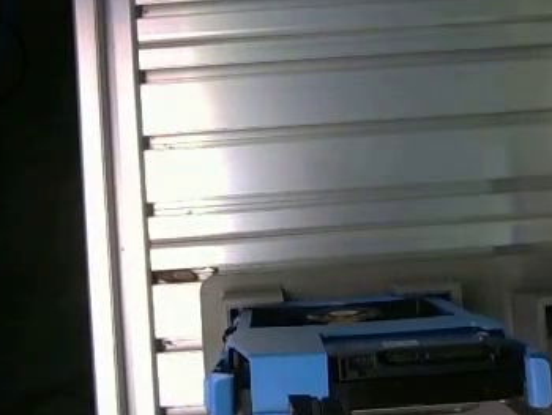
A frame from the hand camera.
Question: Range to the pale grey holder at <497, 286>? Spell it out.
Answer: fourteen inches

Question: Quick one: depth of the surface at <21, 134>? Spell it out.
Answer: forty-seven inches

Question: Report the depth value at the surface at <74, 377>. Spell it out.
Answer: forty-seven inches

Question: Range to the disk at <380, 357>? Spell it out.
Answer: nine inches

